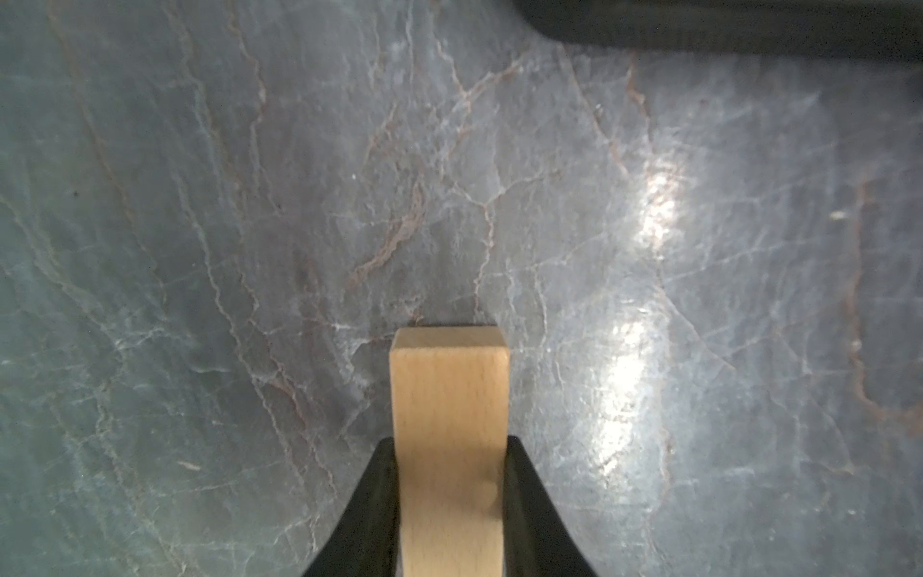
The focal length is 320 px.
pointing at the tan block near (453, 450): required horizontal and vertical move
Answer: left by 0.001 m, up by 0.016 m
